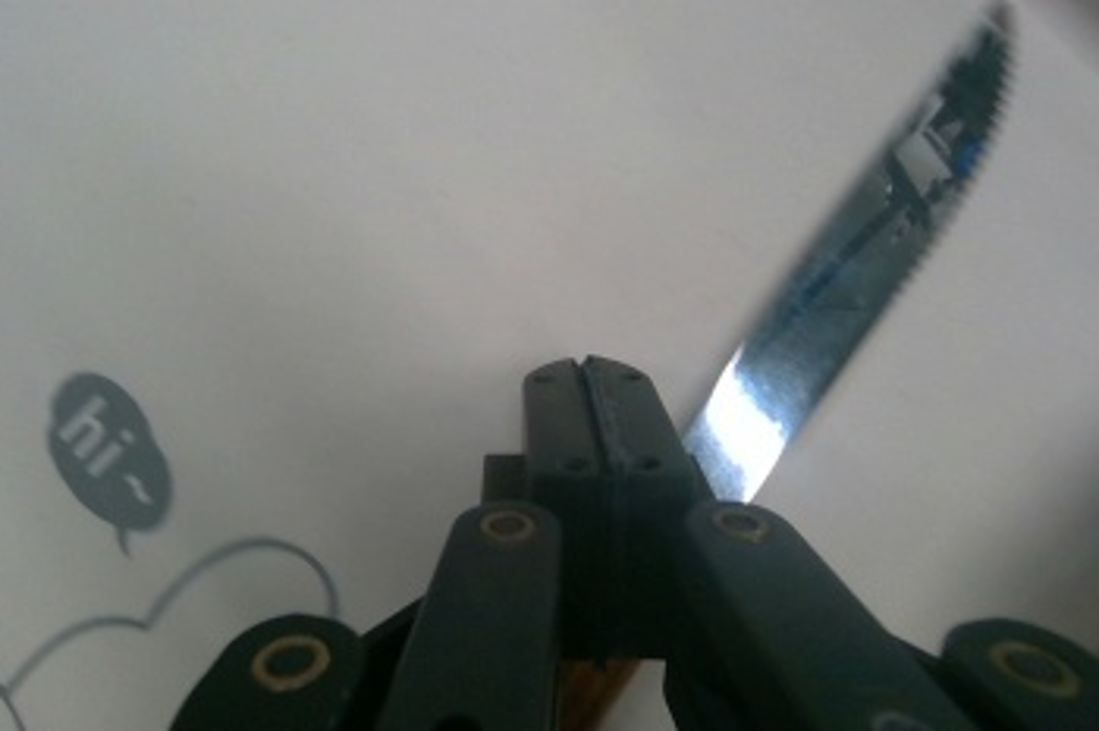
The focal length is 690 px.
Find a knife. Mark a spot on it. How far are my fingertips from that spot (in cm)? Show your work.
Where the fingertips would meet: pixel (570, 415), depth ≈ 11.2 cm
Knife: pixel (868, 249), depth ≈ 11.4 cm
Forward = object depth − fingertip depth = 11.4 − 11.2 = 0.2 cm
Right of the fingertips ≈ 5.0 cm
Down from the fingertips ≈ -2.8 cm
Total distance = √(forward² + right² + down²) = √(0.2² + 5.0² + (-2.8)²) = 5.7 cm
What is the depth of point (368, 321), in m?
0.122
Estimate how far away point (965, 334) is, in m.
0.111
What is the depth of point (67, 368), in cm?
12.7
